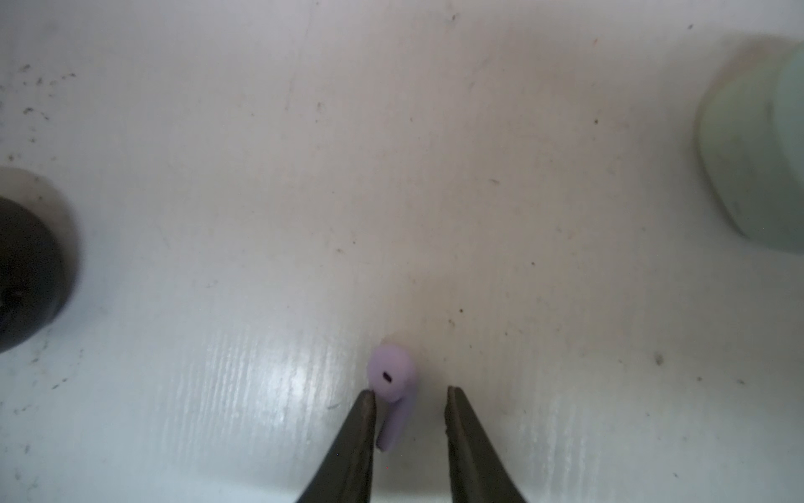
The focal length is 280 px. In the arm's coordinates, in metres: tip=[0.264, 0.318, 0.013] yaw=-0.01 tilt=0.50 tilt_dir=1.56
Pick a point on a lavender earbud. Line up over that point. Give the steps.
Lavender earbud: pixel (392, 367)
Going straight down, the gripper lands at: (409, 400)
Gap right in the image ~ -0.006 m
Gap up in the image ~ 0.011 m
Image right, in the arm's axes = (cos(yaw), sin(yaw)) = (cos(-0.01), sin(-0.01)) = (1.000, -0.010)
Image up, in the arm's axes = (-sin(yaw), cos(yaw)) = (0.010, 1.000)
Move = gap right * image right + gap up * image up = -0.006 * (1.000, -0.010) + 0.011 * (0.010, 1.000) = (-0.006, 0.011) m
Goal = tip + move = (0.264, 0.318) + (-0.006, 0.011) = (0.258, 0.329) m
Length of the move = sqrt((-0.006)**2 + 0.011**2) = 0.013 m
Already lined up (within 0.02 m)? 0.013 < 0.02, so yes
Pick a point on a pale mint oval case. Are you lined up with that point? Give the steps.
Pale mint oval case: pixel (746, 109)
Going straight down, the gripper lands at: (409, 400)
Gap right in the image ~ 0.095 m
Gap up in the image ~ 0.085 m
Image right, in the arm's axes = (cos(yaw), sin(yaw)) = (cos(-0.01), sin(-0.01)) = (1.000, -0.010)
Image up, in the arm's axes = (-sin(yaw), cos(yaw)) = (0.010, 1.000)
Move = gap right * image right + gap up * image up = 0.095 * (1.000, -0.010) + 0.085 * (0.010, 1.000) = (0.096, 0.084) m
Goal = tip + move = (0.264, 0.318) + (0.096, 0.084) = (0.360, 0.402) m
Length of the move = sqrt(0.096**2 + 0.084**2) = 0.128 m
Lined up (within 0.02 m)? 0.128 >= 0.02, so no
